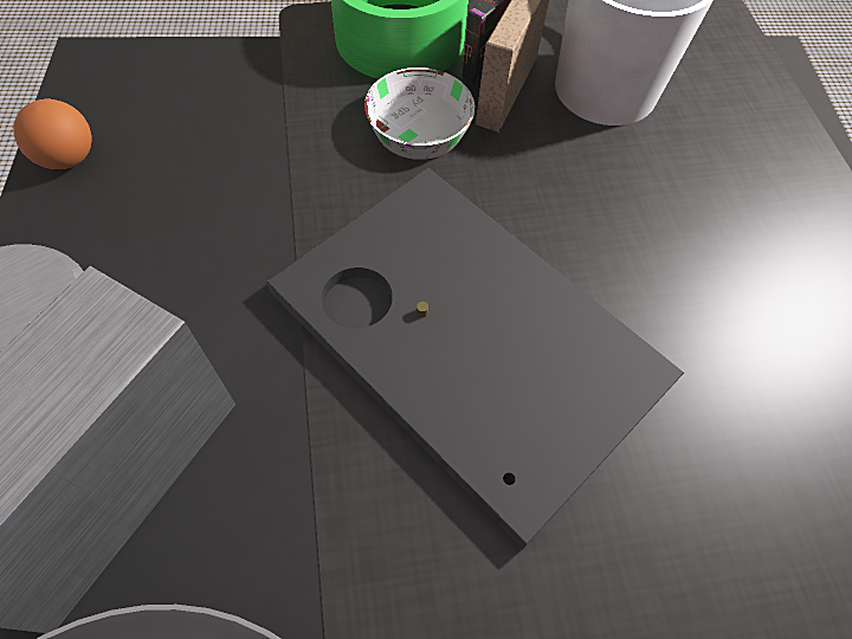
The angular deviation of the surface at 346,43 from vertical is 1°.
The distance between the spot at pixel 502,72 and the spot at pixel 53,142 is 0.259m.
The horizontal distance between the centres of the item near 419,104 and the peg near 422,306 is 0.146m.
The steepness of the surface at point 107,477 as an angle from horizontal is 90°.
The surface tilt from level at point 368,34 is 90°.
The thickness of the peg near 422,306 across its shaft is 0.006m.
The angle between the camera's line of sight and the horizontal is 61°.
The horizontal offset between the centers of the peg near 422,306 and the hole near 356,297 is 0.036m.
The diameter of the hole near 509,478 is 0.006m.
